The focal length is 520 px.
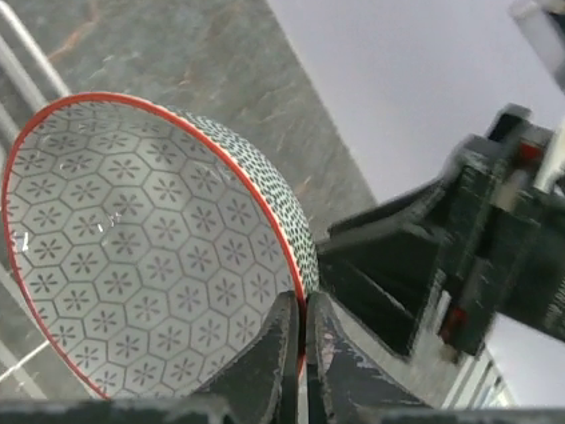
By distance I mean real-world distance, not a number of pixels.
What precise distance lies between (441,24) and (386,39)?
0.065m

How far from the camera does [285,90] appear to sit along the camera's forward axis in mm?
598

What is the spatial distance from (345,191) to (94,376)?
469 mm

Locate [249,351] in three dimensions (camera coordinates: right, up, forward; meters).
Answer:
(-0.006, -0.026, 0.098)

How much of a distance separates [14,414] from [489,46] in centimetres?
57.5

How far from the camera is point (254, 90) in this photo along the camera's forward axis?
56.6 cm

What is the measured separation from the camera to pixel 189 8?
53.4cm

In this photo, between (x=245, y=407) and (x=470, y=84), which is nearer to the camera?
(x=245, y=407)

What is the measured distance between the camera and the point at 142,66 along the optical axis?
0.481 meters

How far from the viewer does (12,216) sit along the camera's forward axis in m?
0.179

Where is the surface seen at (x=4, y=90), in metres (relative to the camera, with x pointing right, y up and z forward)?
(-0.205, 0.090, 0.397)

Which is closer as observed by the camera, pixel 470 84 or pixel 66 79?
pixel 66 79

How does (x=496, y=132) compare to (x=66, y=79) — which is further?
(x=66, y=79)

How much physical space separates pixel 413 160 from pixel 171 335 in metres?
0.506

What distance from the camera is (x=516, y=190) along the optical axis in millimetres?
177

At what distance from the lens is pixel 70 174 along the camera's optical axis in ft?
0.572

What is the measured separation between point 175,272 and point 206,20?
1.388 ft

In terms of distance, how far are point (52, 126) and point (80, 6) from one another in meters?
0.344

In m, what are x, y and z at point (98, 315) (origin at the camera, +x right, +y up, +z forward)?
(-0.066, -0.037, 0.188)

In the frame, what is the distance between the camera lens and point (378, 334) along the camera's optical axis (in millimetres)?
239

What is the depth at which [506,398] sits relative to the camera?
74.0cm

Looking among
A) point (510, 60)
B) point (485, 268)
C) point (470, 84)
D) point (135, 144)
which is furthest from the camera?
point (470, 84)

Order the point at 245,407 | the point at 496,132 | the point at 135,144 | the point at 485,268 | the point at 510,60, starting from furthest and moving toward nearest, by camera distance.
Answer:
the point at 510,60 → the point at 496,132 → the point at 485,268 → the point at 135,144 → the point at 245,407
